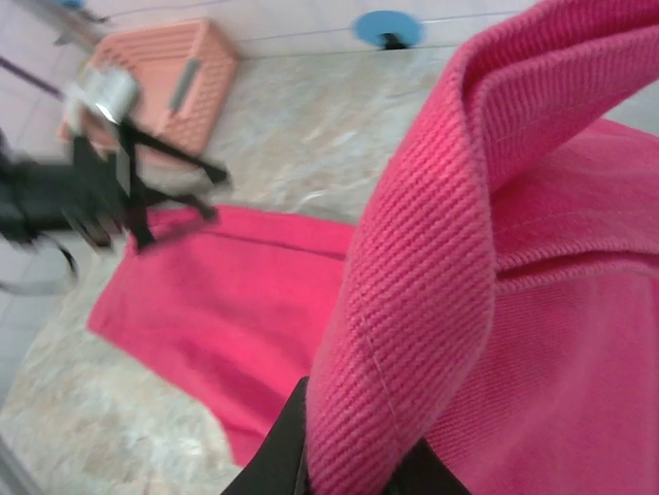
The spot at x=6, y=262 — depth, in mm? 705 millimetres
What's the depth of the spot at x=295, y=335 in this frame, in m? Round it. 0.43 metres
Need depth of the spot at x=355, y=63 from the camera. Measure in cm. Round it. 51 centimetres
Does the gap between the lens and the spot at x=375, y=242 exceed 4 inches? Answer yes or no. no
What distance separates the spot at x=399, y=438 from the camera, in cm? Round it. 6 centimetres
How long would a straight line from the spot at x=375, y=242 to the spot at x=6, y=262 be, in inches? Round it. 34 inches
